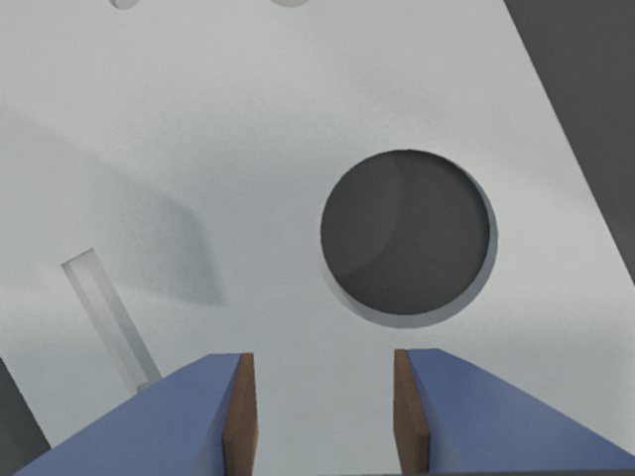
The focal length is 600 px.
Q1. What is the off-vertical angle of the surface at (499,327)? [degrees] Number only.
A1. 90

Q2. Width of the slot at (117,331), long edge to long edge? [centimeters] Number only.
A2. 1

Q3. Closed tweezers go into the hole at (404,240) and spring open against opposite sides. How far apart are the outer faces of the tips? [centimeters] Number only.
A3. 4

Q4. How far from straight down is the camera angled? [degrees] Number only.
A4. 11

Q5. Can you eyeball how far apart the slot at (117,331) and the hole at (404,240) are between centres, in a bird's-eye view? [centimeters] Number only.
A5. 7

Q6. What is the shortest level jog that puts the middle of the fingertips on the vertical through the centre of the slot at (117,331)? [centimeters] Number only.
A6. 5

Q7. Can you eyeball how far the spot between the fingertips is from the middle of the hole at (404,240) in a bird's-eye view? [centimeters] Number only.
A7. 3

